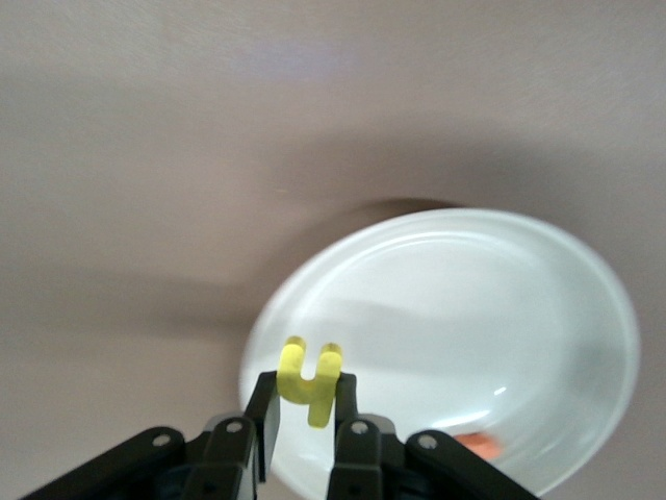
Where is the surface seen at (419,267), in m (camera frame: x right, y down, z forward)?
(0.042, 0.008, 0.202)

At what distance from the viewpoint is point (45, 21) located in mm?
168

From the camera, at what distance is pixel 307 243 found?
20.4 cm

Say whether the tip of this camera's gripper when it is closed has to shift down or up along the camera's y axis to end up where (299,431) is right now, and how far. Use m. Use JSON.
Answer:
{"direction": "down", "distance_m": 0.044}

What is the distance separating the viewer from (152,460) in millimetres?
102

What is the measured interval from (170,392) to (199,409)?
20 millimetres

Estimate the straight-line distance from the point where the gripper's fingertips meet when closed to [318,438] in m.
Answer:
0.089

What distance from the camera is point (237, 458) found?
4.06 inches

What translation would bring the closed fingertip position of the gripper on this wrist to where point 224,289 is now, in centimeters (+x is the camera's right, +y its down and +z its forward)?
(-4.8, -4.0, 4.9)

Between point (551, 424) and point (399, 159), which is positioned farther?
point (551, 424)

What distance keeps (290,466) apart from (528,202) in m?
0.194

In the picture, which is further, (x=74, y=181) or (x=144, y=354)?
(x=144, y=354)

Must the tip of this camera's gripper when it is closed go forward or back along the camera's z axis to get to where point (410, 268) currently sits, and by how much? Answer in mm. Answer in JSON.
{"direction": "forward", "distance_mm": 38}

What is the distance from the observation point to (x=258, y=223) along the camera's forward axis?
20.0 centimetres

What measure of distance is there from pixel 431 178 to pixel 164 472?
0.157 m

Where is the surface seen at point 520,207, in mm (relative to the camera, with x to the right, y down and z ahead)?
(92, -22, 199)

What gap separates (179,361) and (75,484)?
0.454 ft

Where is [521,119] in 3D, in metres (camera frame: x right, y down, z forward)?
(0.086, -0.061, 0.184)

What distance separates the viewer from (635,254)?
20.9cm

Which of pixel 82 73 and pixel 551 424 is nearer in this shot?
pixel 82 73

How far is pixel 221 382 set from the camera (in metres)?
0.234

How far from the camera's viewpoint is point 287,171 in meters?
0.191

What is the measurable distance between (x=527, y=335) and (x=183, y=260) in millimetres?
187

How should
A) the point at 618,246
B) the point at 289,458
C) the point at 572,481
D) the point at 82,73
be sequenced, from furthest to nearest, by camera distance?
the point at 572,481, the point at 289,458, the point at 618,246, the point at 82,73

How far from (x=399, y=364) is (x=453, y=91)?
14.3 centimetres

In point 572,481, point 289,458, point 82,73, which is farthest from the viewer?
point 572,481

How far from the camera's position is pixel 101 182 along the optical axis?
0.630 feet
